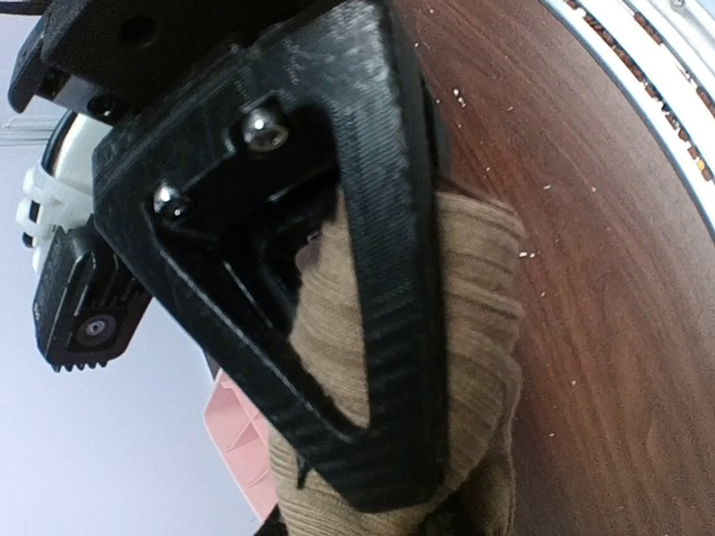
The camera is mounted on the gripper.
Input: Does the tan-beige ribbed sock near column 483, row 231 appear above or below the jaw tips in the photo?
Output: above
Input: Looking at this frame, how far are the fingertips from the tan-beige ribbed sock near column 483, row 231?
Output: 73 mm
